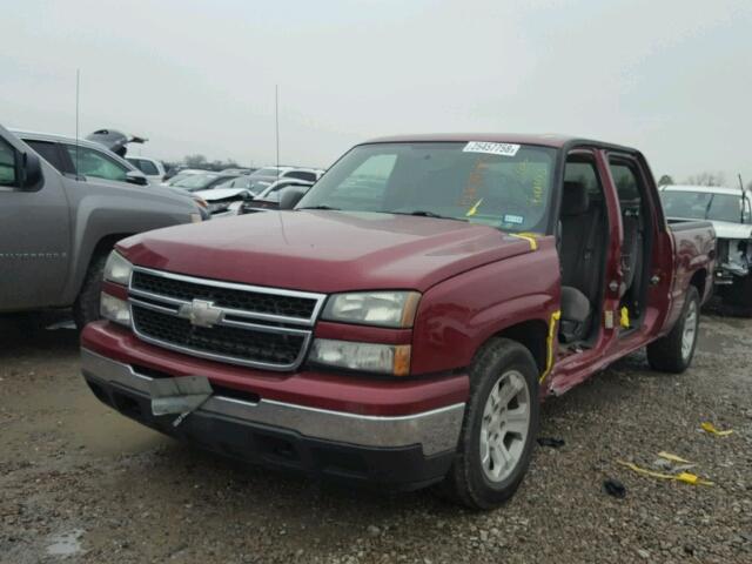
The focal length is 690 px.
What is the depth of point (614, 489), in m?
3.441
